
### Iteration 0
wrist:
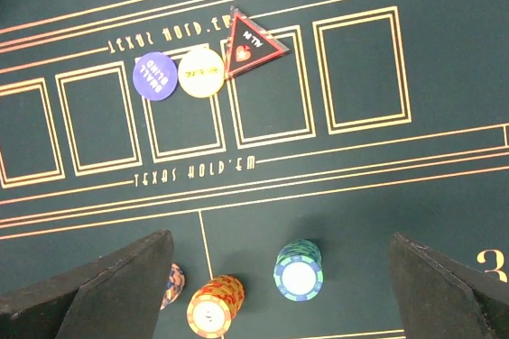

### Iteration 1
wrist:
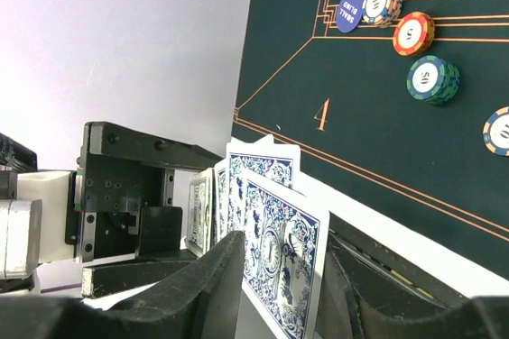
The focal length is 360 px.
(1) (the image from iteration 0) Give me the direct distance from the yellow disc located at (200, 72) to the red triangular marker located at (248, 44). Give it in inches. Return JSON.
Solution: {"result_in": 2.2}
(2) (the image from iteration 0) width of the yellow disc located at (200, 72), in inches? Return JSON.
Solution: {"result_in": 1.9}
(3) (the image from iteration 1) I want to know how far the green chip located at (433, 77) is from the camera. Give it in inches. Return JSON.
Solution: {"result_in": 12.7}
